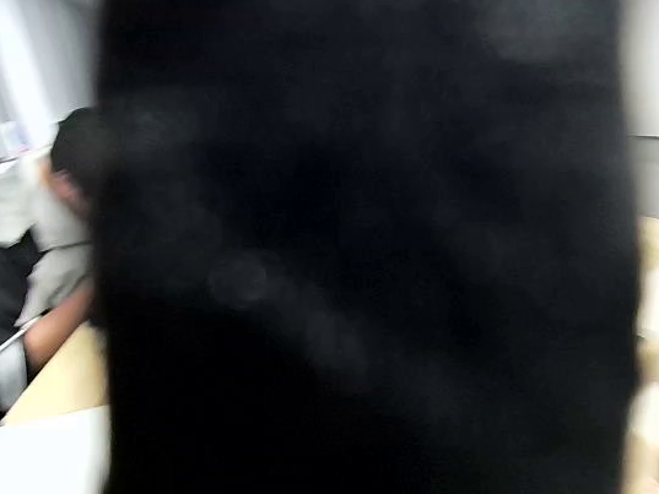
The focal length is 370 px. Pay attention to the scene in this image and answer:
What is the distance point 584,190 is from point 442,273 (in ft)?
0.082

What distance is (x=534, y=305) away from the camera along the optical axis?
0.052 m

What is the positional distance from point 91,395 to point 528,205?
22.90 inches

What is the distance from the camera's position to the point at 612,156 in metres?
0.053

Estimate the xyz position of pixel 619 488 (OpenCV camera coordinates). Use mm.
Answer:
(42, 35, 53)

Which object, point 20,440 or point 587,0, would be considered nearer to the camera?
point 587,0

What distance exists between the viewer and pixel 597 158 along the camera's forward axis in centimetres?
5.3

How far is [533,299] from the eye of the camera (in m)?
0.052

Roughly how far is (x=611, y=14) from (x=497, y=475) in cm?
6.9

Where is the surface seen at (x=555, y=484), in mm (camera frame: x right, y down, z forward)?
(32, 34, 51)

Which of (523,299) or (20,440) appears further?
(20,440)

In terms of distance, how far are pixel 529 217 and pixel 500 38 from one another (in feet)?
0.087

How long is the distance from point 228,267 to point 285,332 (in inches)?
0.48

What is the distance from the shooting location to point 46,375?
55.5 cm

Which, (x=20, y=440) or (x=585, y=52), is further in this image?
(x=20, y=440)

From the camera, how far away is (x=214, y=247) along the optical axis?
5.4 centimetres

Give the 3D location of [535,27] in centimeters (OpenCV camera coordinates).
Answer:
(3.0, -3.2, 5.2)

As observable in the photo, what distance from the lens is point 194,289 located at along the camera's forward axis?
53 mm

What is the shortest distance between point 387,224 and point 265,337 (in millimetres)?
23

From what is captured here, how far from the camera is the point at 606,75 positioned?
52 mm

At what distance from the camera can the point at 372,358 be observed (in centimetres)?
5.1
